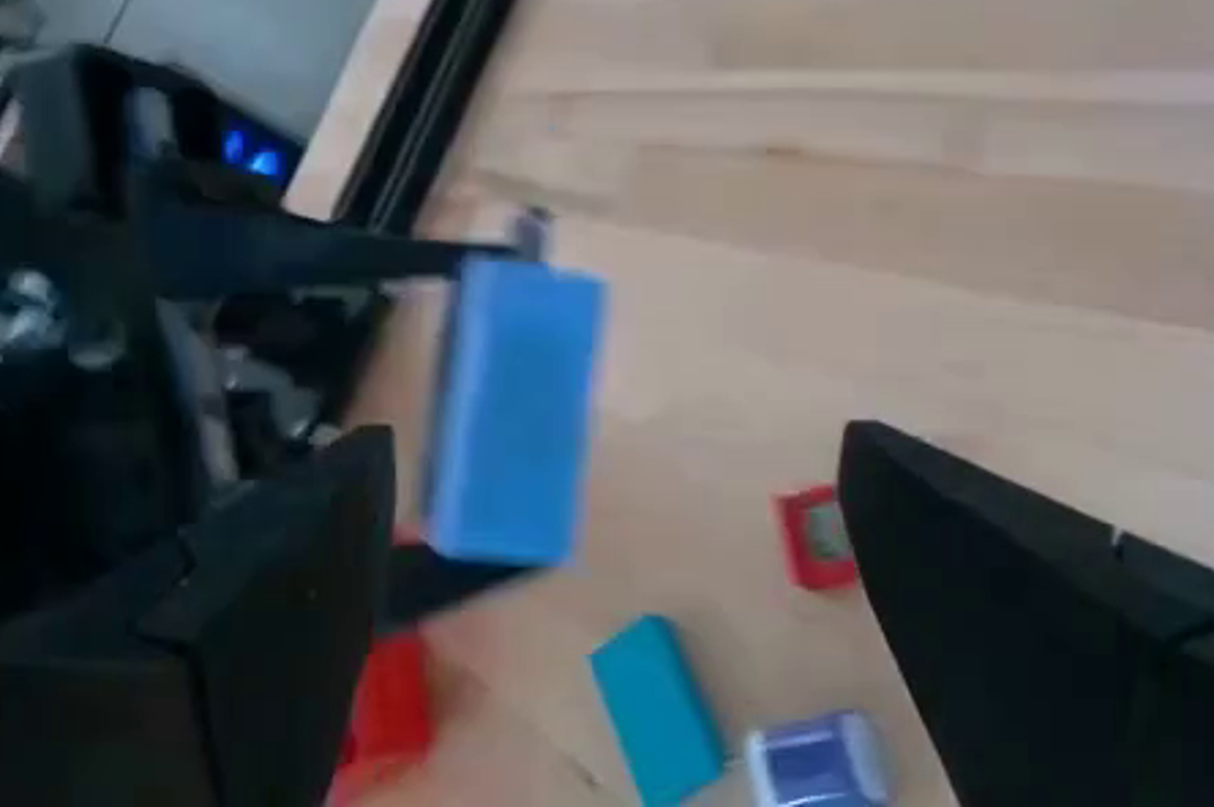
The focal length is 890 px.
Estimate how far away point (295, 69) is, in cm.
284.2
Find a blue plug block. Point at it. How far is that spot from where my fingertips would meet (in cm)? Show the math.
Where the fingertips would meet: at (632, 466), depth ≈ 10.9 cm
Blue plug block: at (667, 729), depth ≈ 33.8 cm
Forward = object depth - fingertip depth = 33.8 - 10.9 = 22.9 cm
Right of the fingertips ≈ 3.5 cm
Down from the fingertips ≈ 14.0 cm
Total distance = sqrt(forward^2 + right^2 + down^2) = sqrt(22.9^2 + 3.5^2 + 14.0^2) = 27.1 cm
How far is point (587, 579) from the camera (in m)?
0.405
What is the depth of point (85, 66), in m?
0.183
